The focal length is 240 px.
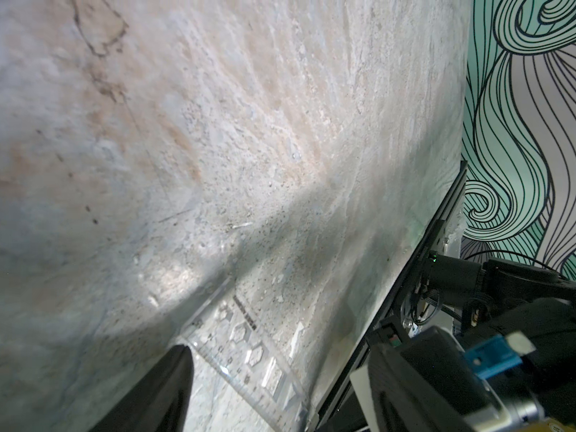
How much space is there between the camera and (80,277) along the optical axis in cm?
7.4

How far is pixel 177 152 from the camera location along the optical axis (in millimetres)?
91

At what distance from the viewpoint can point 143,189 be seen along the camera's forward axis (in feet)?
0.28

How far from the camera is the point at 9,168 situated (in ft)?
0.20

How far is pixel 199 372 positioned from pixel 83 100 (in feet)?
0.36

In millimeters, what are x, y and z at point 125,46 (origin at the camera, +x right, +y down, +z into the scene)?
(-51, -50, 76)

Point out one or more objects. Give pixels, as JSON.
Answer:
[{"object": "clear straight ruler", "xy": [250, 355]}]

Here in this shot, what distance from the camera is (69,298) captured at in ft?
0.24

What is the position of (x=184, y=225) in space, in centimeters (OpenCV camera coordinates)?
(-4.2, 0.4, 9.7)

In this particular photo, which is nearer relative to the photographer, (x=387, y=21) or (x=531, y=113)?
(x=387, y=21)

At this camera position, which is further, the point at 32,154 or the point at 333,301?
the point at 333,301

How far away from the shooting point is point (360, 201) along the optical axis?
0.674 feet

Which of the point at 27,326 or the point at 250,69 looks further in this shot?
the point at 250,69

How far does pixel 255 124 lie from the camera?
0.382ft

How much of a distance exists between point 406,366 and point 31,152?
12.6 centimetres

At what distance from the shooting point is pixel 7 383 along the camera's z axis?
0.06 meters

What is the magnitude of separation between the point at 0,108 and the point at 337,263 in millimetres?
181

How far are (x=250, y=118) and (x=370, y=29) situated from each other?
0.14m
